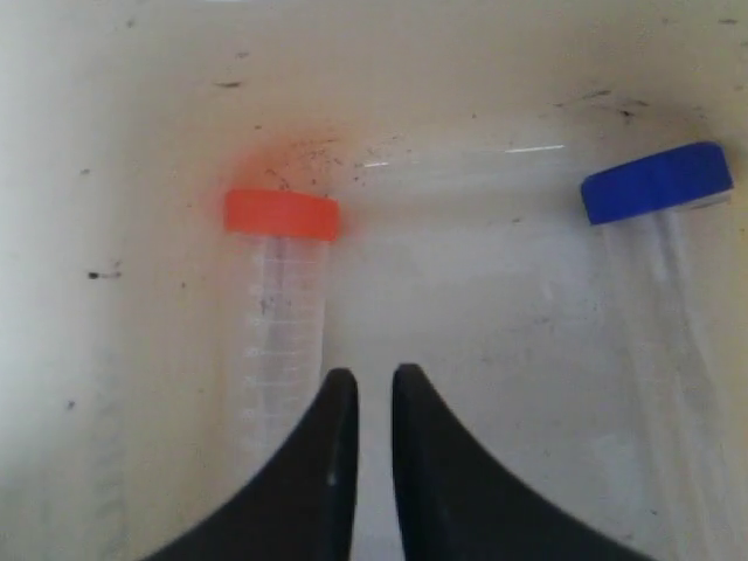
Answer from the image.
camera depth of the orange cap @ x=253, y=210 (cm):
17
forward gap from fingertips along the gripper's pointing direction to the blue cap @ x=692, y=172 (cm):
3
the orange cap @ x=253, y=210 left or right of hand:
left
the blue cap @ x=692, y=172 L-R distance from jaws (cm):
8 right
